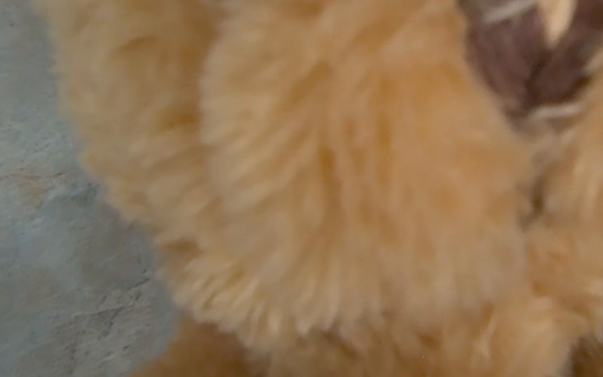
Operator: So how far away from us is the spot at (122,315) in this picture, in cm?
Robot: 16.5 centimeters.
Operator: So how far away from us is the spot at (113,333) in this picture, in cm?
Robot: 16.5 centimeters.
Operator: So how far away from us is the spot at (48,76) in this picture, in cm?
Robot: 15.6 centimeters.
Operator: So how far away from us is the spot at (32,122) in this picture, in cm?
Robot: 15.7 centimeters.
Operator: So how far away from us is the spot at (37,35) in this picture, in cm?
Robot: 15.4 centimeters.
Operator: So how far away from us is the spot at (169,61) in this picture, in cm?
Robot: 7.2 centimeters.
